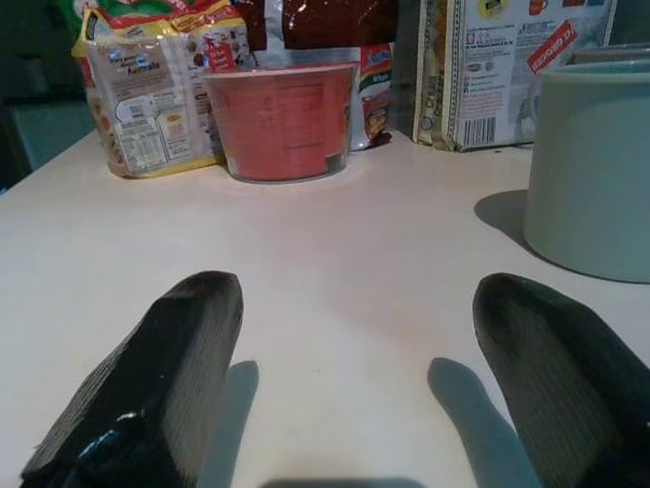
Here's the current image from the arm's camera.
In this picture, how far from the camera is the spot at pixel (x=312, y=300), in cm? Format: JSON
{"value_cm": 18.0}
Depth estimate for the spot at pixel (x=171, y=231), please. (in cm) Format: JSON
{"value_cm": 26.4}
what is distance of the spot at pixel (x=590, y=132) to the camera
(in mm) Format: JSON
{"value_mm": 161}
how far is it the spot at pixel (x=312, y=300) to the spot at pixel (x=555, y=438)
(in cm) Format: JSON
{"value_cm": 11.7}
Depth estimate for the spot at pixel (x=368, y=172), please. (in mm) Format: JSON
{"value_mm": 358}
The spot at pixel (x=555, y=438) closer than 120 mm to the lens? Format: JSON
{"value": true}
